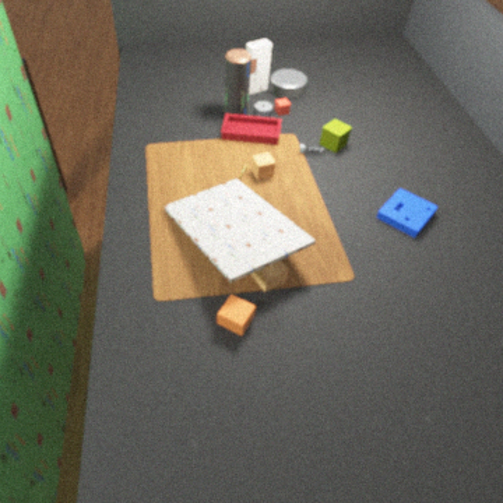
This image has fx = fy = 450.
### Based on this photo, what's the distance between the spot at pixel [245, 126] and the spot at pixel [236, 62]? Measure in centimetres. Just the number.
13

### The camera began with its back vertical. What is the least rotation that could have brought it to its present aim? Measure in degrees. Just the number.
49

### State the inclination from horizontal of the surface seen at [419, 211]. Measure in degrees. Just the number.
1

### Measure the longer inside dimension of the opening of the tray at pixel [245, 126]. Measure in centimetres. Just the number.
11

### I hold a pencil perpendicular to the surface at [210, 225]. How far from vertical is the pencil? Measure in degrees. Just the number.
11

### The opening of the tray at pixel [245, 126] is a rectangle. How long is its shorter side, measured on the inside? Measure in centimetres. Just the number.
6

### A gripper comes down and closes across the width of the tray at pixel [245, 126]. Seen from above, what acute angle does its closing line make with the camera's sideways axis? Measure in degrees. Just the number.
88

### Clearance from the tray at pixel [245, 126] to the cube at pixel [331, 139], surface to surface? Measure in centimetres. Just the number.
8

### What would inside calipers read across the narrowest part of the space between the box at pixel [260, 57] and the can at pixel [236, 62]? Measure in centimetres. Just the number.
6

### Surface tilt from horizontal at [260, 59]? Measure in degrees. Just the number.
90

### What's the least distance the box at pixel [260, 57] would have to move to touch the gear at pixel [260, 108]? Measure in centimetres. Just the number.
6

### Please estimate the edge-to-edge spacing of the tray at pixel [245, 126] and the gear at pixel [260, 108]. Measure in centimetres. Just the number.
3

